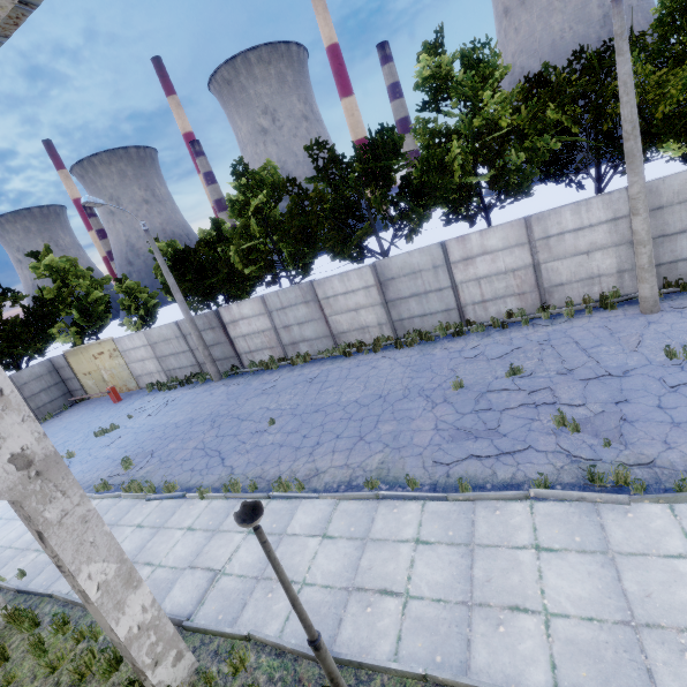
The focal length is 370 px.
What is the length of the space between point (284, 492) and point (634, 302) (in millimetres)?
12904

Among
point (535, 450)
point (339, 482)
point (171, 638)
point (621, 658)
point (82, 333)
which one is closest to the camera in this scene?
point (621, 658)

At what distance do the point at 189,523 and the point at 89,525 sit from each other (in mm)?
5113

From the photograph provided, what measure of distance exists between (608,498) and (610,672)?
259 centimetres

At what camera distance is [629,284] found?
42.7ft

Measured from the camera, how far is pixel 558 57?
58.8 m

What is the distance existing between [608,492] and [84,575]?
26.9 feet

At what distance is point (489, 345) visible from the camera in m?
13.3

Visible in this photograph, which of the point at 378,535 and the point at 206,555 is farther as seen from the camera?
the point at 206,555

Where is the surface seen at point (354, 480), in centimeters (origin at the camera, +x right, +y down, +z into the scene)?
(27, 331, 909)

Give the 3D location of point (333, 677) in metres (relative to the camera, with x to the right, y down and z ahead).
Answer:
(-0.12, 4.16, 4.73)

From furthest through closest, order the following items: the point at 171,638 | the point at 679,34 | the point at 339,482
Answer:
the point at 679,34, the point at 339,482, the point at 171,638

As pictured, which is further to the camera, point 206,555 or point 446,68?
point 446,68

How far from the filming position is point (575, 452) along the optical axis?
7.48m

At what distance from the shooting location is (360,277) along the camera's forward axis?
52.5 ft

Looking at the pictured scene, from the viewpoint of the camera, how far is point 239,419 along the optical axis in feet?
48.5

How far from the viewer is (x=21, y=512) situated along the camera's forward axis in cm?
458

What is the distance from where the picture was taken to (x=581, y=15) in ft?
184

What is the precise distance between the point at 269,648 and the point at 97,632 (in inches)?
154

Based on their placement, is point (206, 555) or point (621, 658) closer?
point (621, 658)

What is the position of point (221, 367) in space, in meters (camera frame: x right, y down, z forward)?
(-7.03, 1.33, 21.32)

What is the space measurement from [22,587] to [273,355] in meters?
12.5

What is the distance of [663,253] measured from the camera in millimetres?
12265
